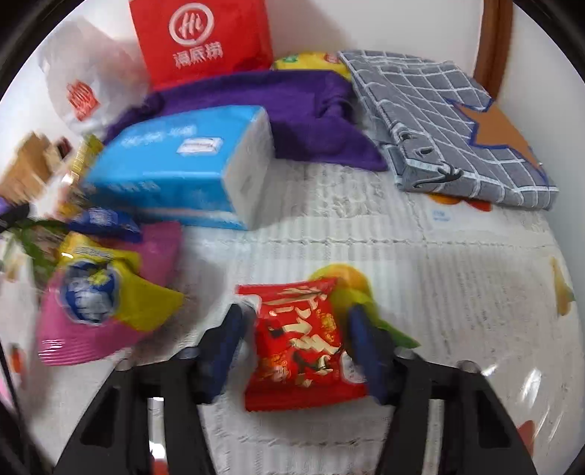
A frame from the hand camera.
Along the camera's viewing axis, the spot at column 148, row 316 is 102 mm out.
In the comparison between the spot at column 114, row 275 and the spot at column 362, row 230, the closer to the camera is the spot at column 114, row 275.
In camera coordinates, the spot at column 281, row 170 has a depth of 192 mm.
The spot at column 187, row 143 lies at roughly 125 mm from the camera.
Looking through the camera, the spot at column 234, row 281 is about 135 mm away.
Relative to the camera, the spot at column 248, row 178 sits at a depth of 144 mm.
